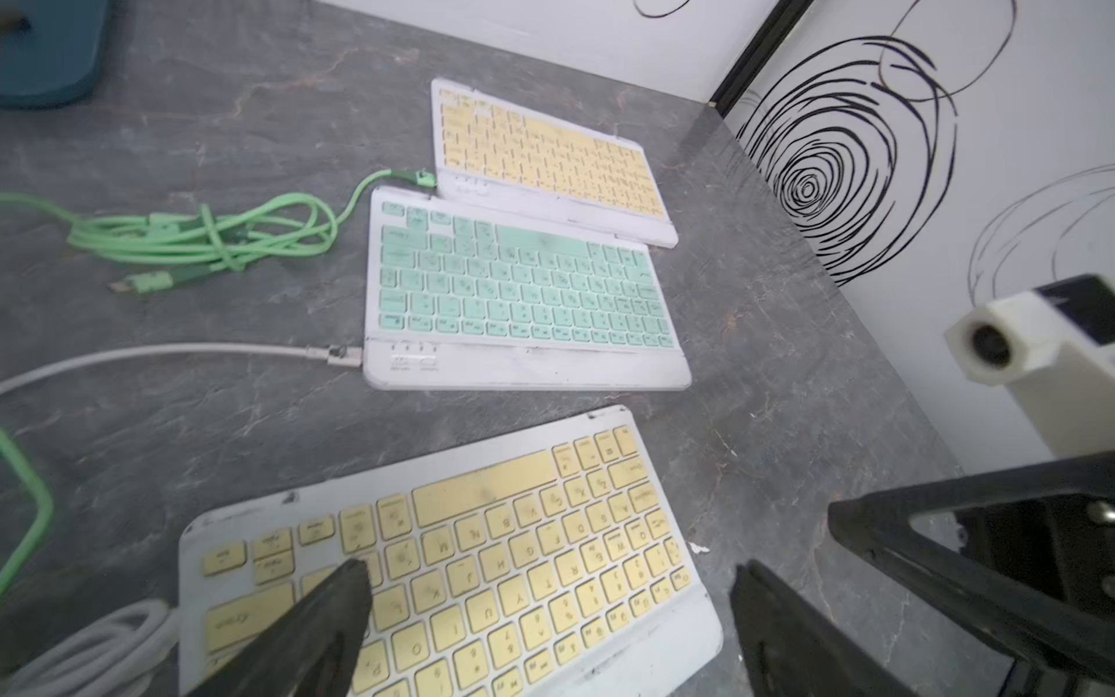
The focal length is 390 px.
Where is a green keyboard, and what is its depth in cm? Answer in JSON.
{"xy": [474, 277], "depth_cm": 28.0}
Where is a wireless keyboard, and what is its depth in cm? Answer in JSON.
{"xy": [517, 541], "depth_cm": 21.2}
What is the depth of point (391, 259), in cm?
25.8
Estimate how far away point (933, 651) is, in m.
0.301
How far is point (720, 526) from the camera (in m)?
0.272
